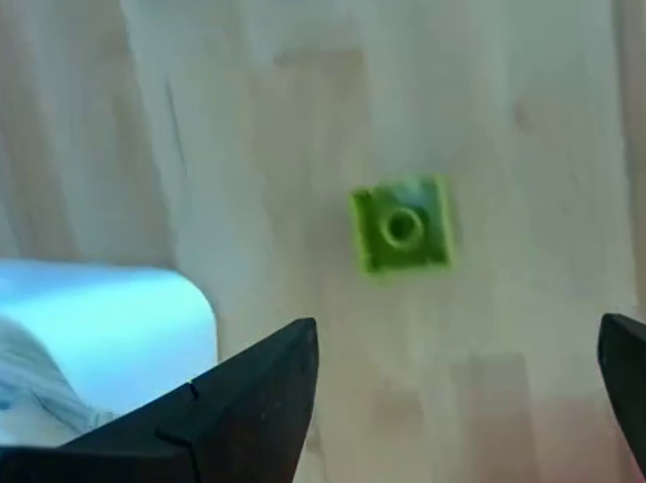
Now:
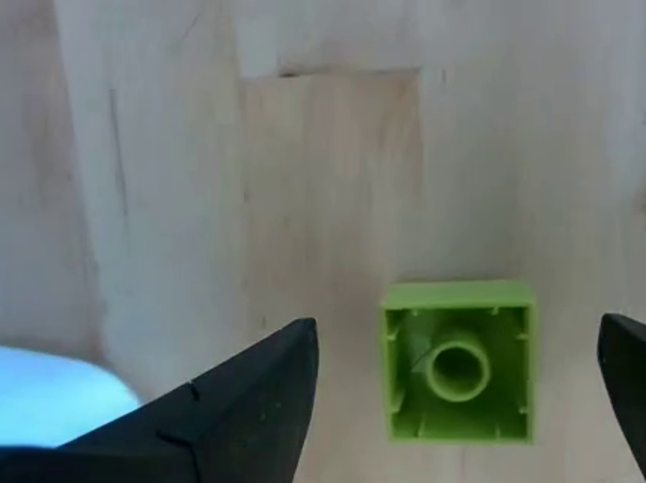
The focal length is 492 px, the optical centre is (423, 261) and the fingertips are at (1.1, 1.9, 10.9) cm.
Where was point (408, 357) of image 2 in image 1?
[372, 224]
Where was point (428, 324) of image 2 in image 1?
[381, 200]
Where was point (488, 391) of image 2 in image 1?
[423, 240]
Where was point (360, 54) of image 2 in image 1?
[323, 43]
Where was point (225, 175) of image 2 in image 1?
[246, 130]
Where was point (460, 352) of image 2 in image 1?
[402, 215]
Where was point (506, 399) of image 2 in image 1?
[432, 240]
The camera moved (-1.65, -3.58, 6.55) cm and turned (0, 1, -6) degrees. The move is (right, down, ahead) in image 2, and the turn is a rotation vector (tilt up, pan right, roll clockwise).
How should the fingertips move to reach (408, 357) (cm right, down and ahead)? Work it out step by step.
In image 1: (372, 224)
Lens distortion: small
With the camera's turn undone = (372, 224) rotated by (0, -1, 6) degrees = (367, 218)
Disparity in y = 218 − 357 = -139 px
Pixels from centre = 218 − 261 = -43 px
Depth = (focal length × move down − pixels from centre × move ahead) / disparity = (492 × (-3.58) − (-43) × 6.55) / (-139) = (-1761.36 − (-281.65)) / (-139) = -1479.71 / (-139) = 10.6 cm
Right of the camera = (x − centre x) × depth / focal length = (408 − 423) × 10.6 / 492 = -0.3 cm
Down from the camera = (y − centre y) × depth / focal length = (357 − 261) × 10.6 / 492 = 2.1 cm
Offset = (right, down, depth) − fingertips = (-0.3, 2.1, 10.6) − (1.1, 1.9, 10.9) = (-1.4, 0.2, -0.3) cm
Between the fingers? yes
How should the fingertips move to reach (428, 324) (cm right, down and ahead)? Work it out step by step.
In image 1: (381, 200)
Lens distortion: small
With the camera's turn undone = (381, 200) rotated by (0, -1, 6) degrees = (379, 195)
Disparity in y = 195 − 324 = -129 px
Pixels from centre = 195 − 261 = -66 px
Depth = (focal length × move down − pixels from centre × move ahead) / disparity = (492 × (-3.58) − (-66) × 6.55) / (-129) = (-1761.36 − (-432.3)) / (-129) = -1329.06 / (-129) = 10.3 cm
Right of the camera = (x − centre x) × depth / focal length = (428 − 423) × 10.3 / 492 = 0.1 cm
Down from the camera = (y − centre y) × depth / focal length = (324 − 261) × 10.3 / 492 = 1.3 cm
Offset = (right, down, depth) − fingertips = (0.1, 1.3, 10.3) − (1.1, 1.9, 10.9) = (-1.0, -0.6, -0.6) cm
Between the fingers? yes
